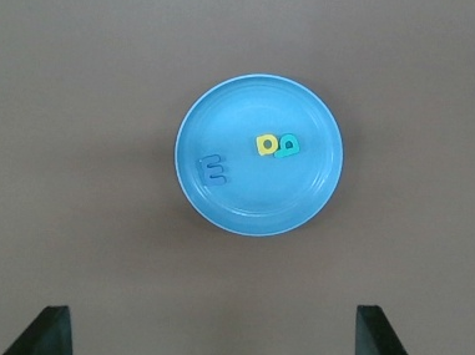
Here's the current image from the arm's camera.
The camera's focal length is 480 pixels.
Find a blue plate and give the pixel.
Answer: (261,153)
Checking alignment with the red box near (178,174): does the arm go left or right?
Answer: This photo doesn't show any red box.
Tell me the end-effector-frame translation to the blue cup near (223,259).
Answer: The camera can't see the blue cup from here.
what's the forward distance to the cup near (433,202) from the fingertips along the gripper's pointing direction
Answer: I don't see any cup in this image.
